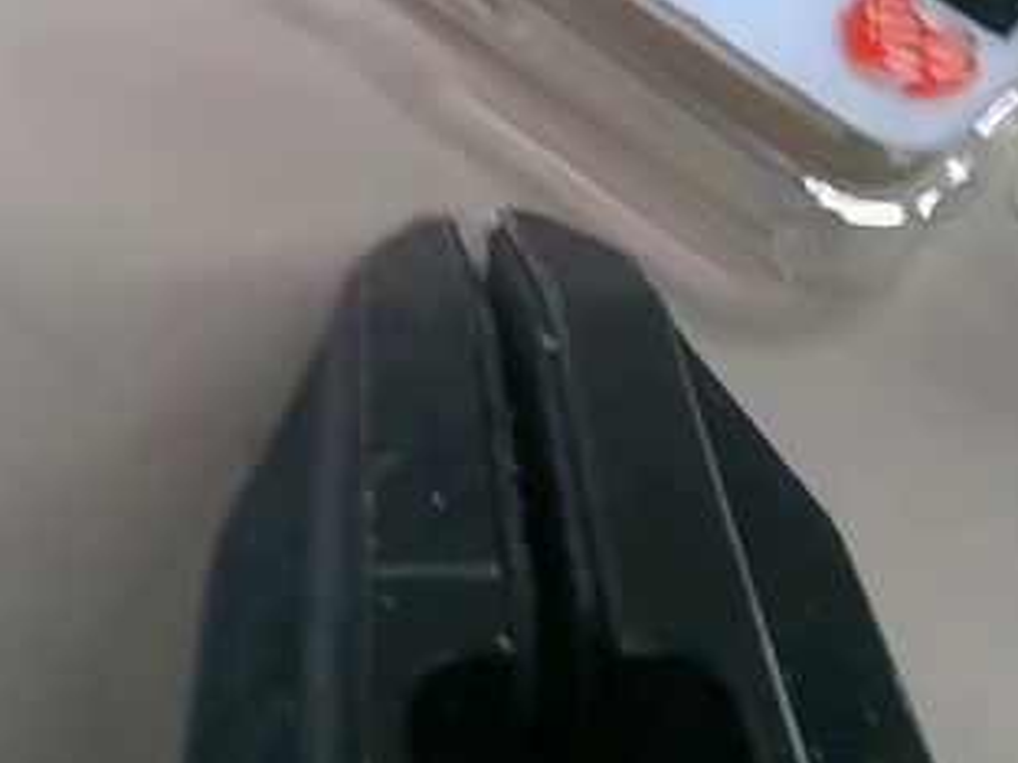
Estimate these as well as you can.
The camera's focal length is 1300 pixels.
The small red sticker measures 1.1 centimetres across.
